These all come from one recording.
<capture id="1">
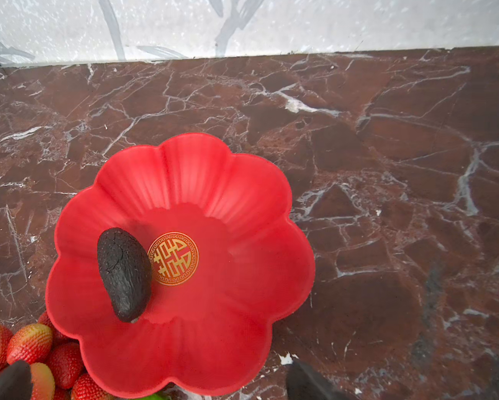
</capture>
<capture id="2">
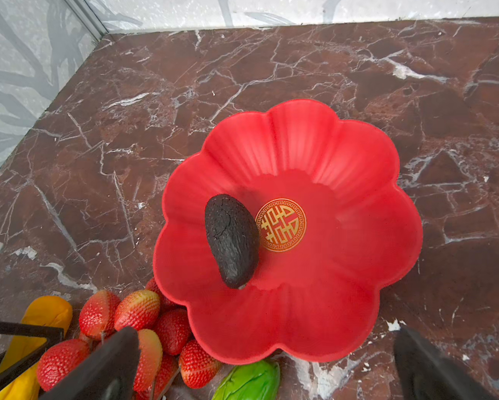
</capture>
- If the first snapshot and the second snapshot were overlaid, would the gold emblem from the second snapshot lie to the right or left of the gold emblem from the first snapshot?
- Right
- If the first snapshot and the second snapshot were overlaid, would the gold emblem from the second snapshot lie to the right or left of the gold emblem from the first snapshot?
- Right
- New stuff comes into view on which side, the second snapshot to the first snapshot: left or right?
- Right
